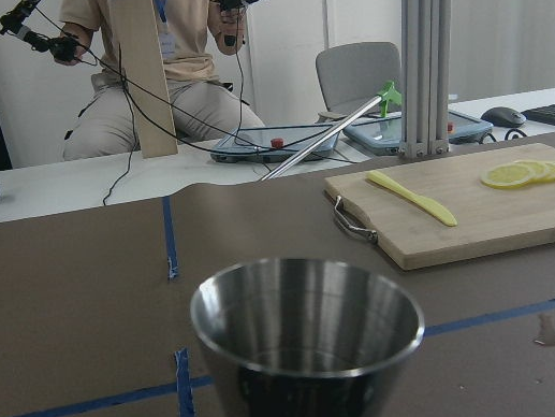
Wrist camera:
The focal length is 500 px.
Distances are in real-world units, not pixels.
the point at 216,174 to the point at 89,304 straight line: 67.0 centimetres
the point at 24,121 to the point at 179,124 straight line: 111.3 centimetres
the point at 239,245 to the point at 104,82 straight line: 134.9 centimetres
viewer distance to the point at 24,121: 229.9 centimetres
